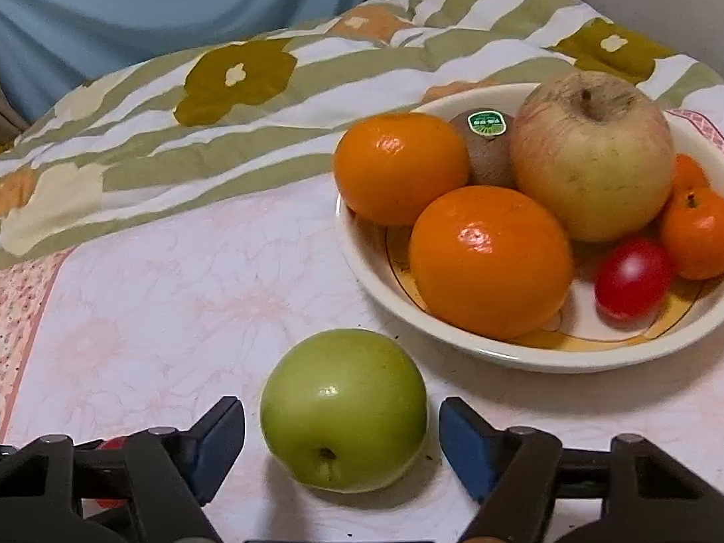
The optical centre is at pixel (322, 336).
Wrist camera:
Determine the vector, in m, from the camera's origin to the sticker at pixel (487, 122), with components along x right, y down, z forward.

0.074, -0.082, 0.226

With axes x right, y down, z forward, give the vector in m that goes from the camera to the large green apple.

0.002, 0.030, 0.124

